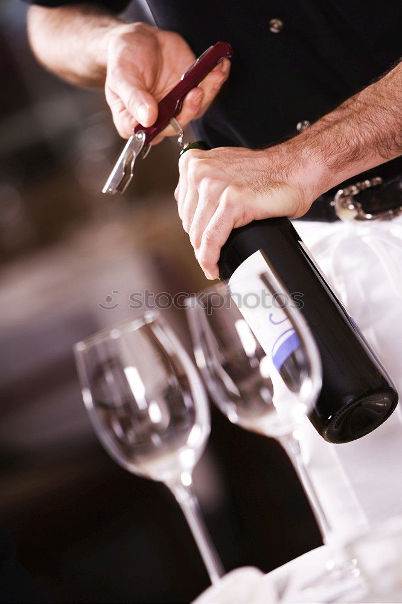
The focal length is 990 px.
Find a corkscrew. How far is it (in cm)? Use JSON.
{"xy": [163, 118], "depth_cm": 90.5}
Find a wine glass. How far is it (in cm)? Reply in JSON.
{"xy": [265, 377], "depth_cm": 72.9}
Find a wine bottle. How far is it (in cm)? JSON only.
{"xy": [326, 322], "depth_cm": 76.6}
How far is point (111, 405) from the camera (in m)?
0.746
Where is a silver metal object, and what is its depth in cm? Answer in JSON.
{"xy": [126, 163], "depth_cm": 89.1}
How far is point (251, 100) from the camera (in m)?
1.011
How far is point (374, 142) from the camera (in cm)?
87.0
